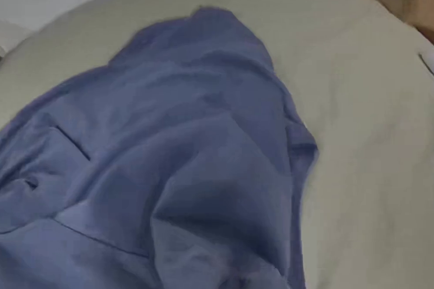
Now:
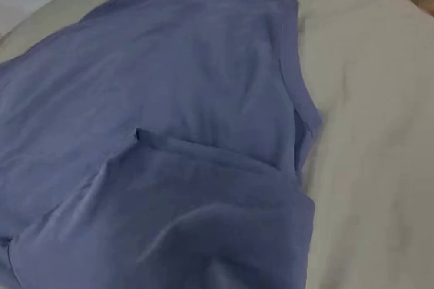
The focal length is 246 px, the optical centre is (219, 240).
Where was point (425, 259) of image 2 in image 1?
[411, 248]
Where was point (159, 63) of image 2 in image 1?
[169, 88]
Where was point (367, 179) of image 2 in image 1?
[354, 183]
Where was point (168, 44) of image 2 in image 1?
[176, 71]
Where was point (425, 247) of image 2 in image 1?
[409, 237]
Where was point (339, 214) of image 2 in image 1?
[332, 214]
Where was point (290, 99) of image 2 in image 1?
[285, 118]
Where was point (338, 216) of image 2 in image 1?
[331, 215]
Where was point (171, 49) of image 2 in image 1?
[179, 76]
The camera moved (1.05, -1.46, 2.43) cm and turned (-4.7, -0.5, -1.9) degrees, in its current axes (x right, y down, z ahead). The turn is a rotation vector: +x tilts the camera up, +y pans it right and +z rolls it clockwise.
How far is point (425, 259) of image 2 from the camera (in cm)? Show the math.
Same point in image 1: (411, 248)
Lens distortion: too large to triangulate
Depth by eye ≈ 12.8 cm
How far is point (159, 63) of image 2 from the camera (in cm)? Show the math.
Same point in image 1: (169, 88)
Lens distortion: too large to triangulate
Depth by eye ≈ 18.2 cm
